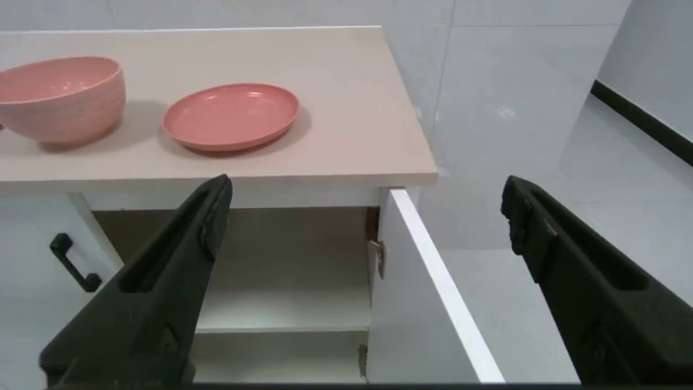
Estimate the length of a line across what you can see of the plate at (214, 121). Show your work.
Physical span ≈ 16.4 cm
Edge pixels: (164, 130), (299, 106)
Span in the image = √((299 - 164)² + (130 - 106)²) = 137 px
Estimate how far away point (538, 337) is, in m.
1.000
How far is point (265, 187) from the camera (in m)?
0.377
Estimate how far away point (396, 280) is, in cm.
39.3
